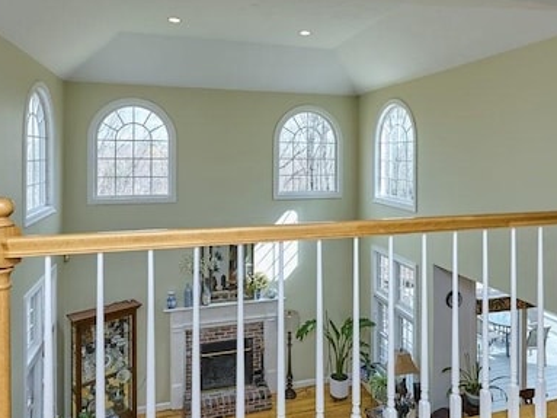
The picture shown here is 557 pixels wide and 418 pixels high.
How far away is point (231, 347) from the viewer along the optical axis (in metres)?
7.63

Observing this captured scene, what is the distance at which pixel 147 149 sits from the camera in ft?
23.8

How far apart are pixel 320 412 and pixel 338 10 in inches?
170

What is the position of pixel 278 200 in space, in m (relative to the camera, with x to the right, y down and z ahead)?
(0.01, -0.16, 7.79)

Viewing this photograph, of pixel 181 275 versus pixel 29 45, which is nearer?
pixel 29 45

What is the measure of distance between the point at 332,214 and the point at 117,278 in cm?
356

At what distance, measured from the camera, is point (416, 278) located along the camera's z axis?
21.0 feet

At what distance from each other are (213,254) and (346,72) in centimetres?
356

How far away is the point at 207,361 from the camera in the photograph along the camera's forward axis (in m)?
7.60

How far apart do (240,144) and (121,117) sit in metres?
1.85

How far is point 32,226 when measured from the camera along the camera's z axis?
5236 mm

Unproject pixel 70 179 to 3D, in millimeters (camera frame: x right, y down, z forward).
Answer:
(-2988, -434, 6854)

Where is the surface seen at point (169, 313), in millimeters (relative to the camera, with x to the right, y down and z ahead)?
(-1667, 1591, 7386)

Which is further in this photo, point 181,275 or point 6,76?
point 181,275

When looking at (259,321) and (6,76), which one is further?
(259,321)

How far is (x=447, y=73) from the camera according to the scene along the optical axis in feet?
18.2

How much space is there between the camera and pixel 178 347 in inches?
291

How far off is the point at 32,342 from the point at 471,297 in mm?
5350

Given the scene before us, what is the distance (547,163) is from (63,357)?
648 cm

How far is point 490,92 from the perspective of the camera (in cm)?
485

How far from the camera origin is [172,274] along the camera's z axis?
24.3 ft
